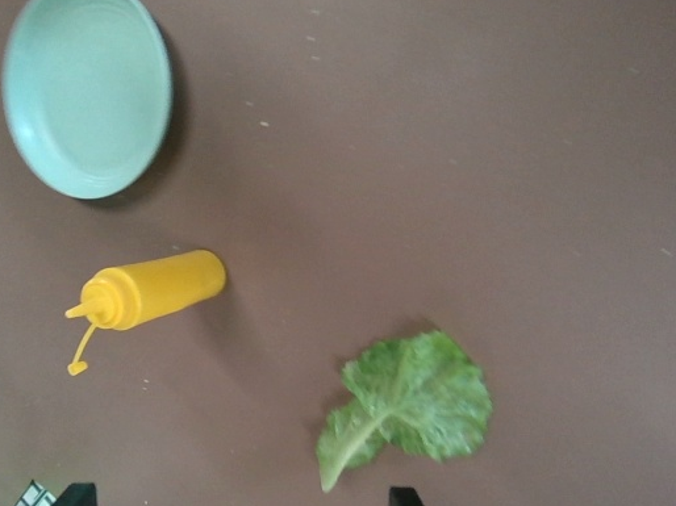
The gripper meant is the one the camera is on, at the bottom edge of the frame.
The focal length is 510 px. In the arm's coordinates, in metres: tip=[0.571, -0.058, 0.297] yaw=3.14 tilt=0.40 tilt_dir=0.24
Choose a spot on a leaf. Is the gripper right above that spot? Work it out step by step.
Leaf: at (422, 400)
Going straight down, the gripper lands at: (397, 314)
Error right in the image ≈ 0.026 m
Error up in the image ≈ -0.068 m
Image right, in the arm's axes = (cos(yaw), sin(yaw)) = (cos(3.14), sin(3.14)) = (-1.000, 0.002)
Image up, in the arm's axes = (-sin(yaw), cos(yaw)) = (-0.002, -1.000)
Move = error right * image right + error up * image up = 0.026 * (-1.000, 0.002) + (-0.068) * (-0.002, -1.000) = (-0.026, 0.068) m
Goal = tip + move = (0.571, -0.058) + (-0.026, 0.068) = (0.545, 0.010) m
Distance to move = sqrt((-0.026)^2 + 0.068^2) = 0.073 m
Lined up (within 0.02 m)? 0.073 >= 0.02, so no
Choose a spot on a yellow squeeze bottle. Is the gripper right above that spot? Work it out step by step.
Yellow squeeze bottle: at (124, 297)
Going straight down, the gripper lands at: (397, 314)
Error right in the image ≈ -0.167 m
Error up in the image ≈ 0.030 m
Image right, in the arm's axes = (cos(yaw), sin(yaw)) = (cos(3.14), sin(3.14)) = (-1.000, 0.002)
Image up, in the arm's axes = (-sin(yaw), cos(yaw)) = (-0.002, -1.000)
Move = error right * image right + error up * image up = -0.167 * (-1.000, 0.002) + 0.030 * (-0.002, -1.000) = (0.167, -0.030) m
Goal = tip + move = (0.571, -0.058) + (0.167, -0.030) = (0.738, -0.088) m
Distance to move = sqrt(0.167^2 + (-0.030)^2) = 0.170 m
Lined up (within 0.02 m)? 0.170 >= 0.02, so no
